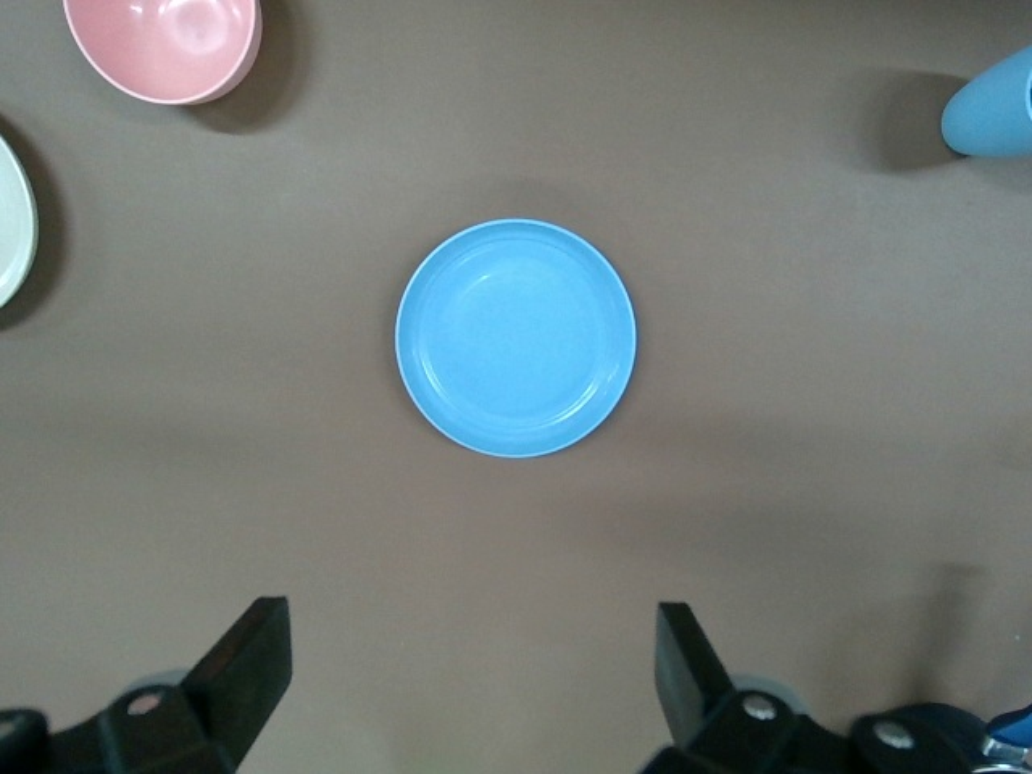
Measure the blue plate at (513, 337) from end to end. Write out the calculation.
Real size ≈ 19.9 cm
Edge pixels: (395, 338), (634, 338)
Size in pixels = 634 − 395 = 239 px
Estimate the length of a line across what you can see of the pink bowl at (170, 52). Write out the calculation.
Real size ≈ 12.4 cm
Edge pixels: (83, 52), (257, 52)
Size in pixels = 257 − 83 = 174 px
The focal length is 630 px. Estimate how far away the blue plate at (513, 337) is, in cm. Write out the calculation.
Depth = focal length × real size / size in pixels = 630 × 19.9 / 239 = 52.5 cm
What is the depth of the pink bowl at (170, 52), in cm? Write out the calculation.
Depth = focal length × real size / size in pixels = 630 × 12.4 / 174 = 44.9 cm
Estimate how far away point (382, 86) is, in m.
0.496
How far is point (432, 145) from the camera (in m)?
0.505
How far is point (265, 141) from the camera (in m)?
0.505
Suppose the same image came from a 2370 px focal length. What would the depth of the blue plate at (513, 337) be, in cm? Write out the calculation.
Depth = focal length × real size / size in pixels = 2370 × 19.9 / 239 = 197.3 cm
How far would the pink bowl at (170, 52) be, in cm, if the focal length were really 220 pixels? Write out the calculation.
Depth = focal length × real size / size in pixels = 220 × 12.4 / 174 = 15.7 cm
